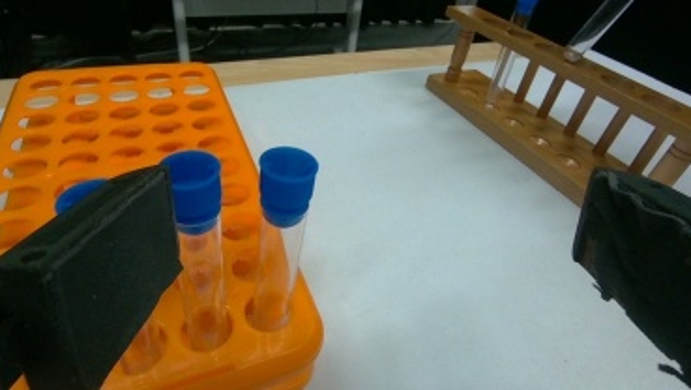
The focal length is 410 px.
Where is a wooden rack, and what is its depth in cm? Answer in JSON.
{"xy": [545, 141], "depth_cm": 34.6}
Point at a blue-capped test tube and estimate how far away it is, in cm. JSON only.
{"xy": [289, 165], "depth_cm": 11.5}
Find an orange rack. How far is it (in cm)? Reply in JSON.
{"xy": [96, 122], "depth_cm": 23.4}
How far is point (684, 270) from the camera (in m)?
0.06
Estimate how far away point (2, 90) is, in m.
0.37
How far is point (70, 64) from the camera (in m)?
1.63
